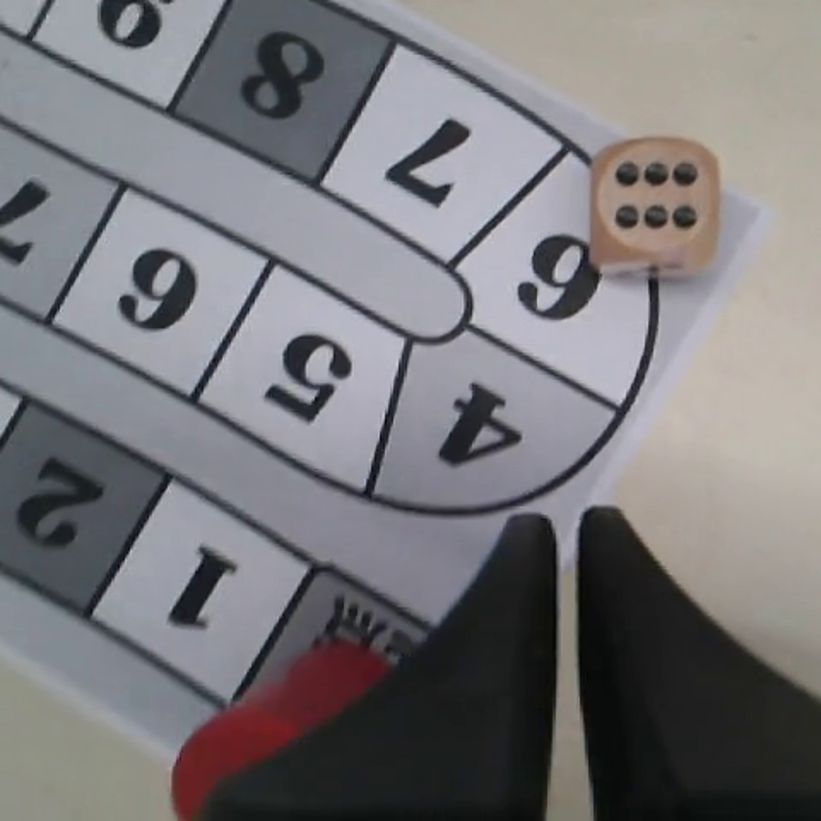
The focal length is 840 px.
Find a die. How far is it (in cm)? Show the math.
Position in the image: (654, 183)
Opposite edges: (590, 206), (719, 206)
Size in the image = 719 - 590 = 129 px
True size ≈ 2.9 cm
Depth = focal length * true size / size in the image = 840 * 2.9 / 129 = 18.9 cm
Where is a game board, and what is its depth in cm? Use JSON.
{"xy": [307, 334], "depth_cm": 22.8}
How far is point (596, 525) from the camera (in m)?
0.11
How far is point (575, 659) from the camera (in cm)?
22.0
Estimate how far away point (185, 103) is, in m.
0.23
